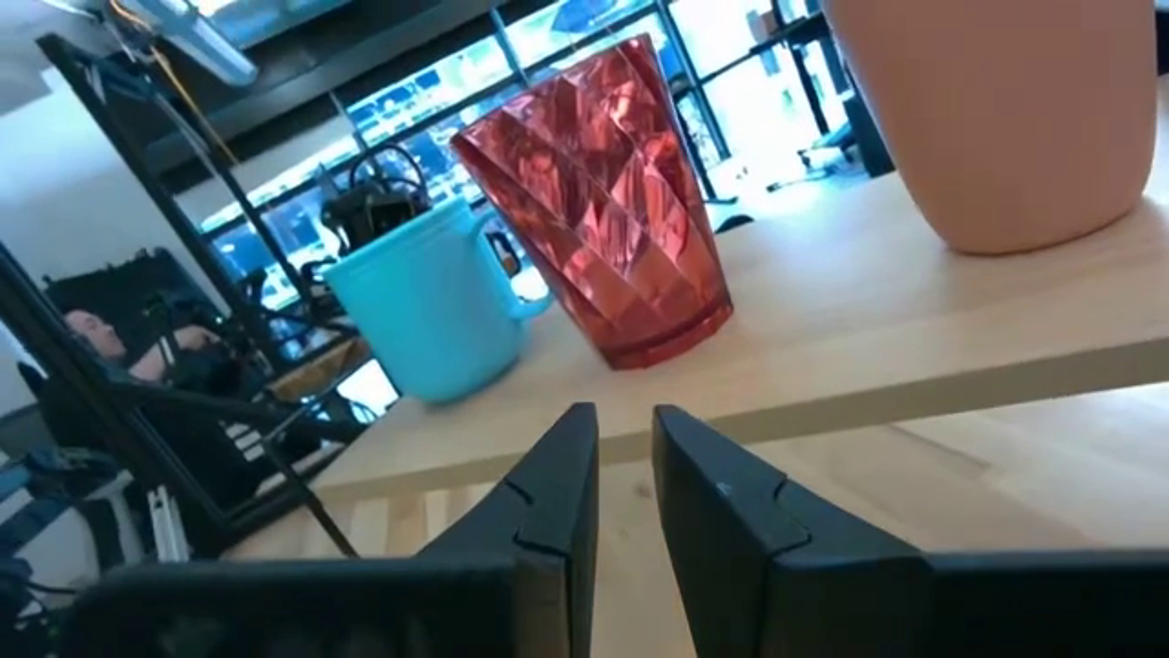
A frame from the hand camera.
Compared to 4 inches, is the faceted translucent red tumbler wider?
No

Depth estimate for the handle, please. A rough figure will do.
Judging by eye, the handle is 13 inches from the camera.

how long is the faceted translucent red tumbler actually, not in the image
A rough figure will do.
At its longest, the faceted translucent red tumbler measures roughly 4 inches.

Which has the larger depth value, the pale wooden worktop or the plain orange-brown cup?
Of the pale wooden worktop and the plain orange-brown cup, the more remote from the camera is the pale wooden worktop.

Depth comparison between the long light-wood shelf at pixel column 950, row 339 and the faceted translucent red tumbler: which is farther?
As for the long light-wood shelf and the faceted translucent red tumbler, the farther away is the faceted translucent red tumbler.

